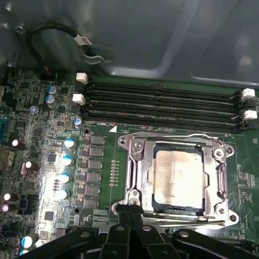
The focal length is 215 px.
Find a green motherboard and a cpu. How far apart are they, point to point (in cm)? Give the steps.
Green motherboard: pixel (101, 178), depth ~ 17.9 cm
Cpu: pixel (177, 178), depth ~ 17.3 cm
Offset in the image plane ~ 6.2 cm
Depth offset = 17.9 - 17.3 = 0.6 cm
Straight-line distance = sqrt(offset in the image plane**2 + depth offset**2) = sqrt(6.2**2 + 0.6**2) = 6.2 cm
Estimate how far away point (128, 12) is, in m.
0.139
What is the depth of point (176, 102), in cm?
19.8
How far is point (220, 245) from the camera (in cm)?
9.8
